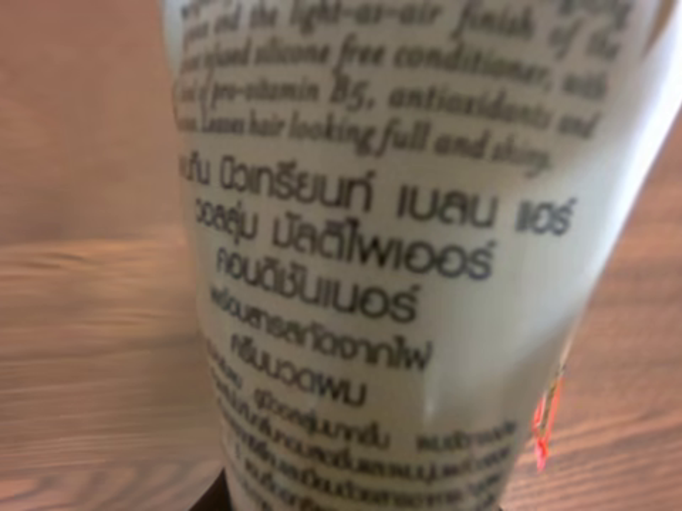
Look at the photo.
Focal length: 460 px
The z-distance from the camera to the spot at (x=12, y=155) is 11.5 inches.
The distance from the camera to the spot at (x=610, y=295) is 12.5 inches.
A straight line from the spot at (x=638, y=266) to the spot at (x=95, y=190) would be 14.5 inches long.
As the crow flies, the spot at (x=26, y=216) to the spot at (x=12, y=155) is 1.6 inches.
Measured from the camera, the spot at (x=638, y=266) is 12.4 inches away.
The estimated depth of the spot at (x=145, y=413) from the camera is 12.2 inches.
The z-distance from the camera to the spot at (x=26, y=216) is 11.6 inches.
In the real scene, the spot at (x=610, y=295) and the spot at (x=83, y=352) are separated by 14.2 inches, point to point.
